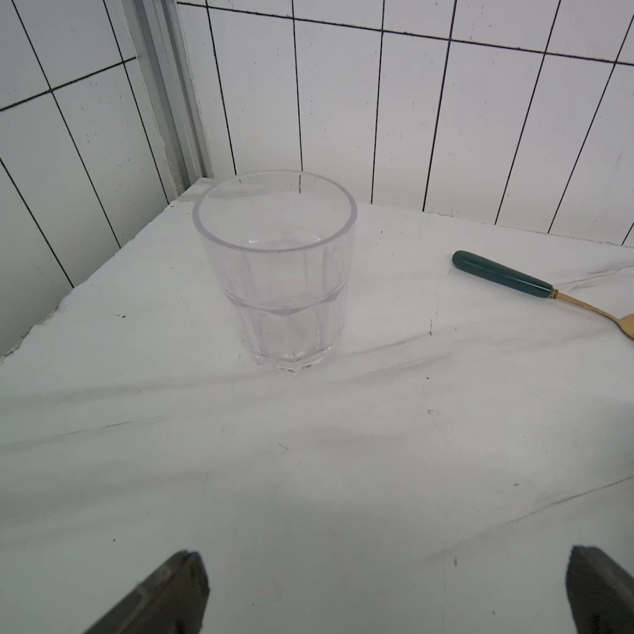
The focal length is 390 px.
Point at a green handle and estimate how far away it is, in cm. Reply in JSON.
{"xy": [472, 264], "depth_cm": 32.8}
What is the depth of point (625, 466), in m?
0.218
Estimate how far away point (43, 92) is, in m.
0.280
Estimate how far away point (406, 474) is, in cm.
20.5
